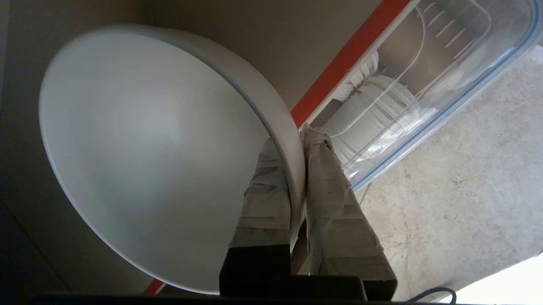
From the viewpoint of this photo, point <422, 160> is 59cm away.
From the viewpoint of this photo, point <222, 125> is 15cm away.
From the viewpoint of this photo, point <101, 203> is 15cm away.
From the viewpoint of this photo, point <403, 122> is 31cm away.
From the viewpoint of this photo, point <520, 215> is 53cm away.
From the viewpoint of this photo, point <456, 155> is 56cm away.
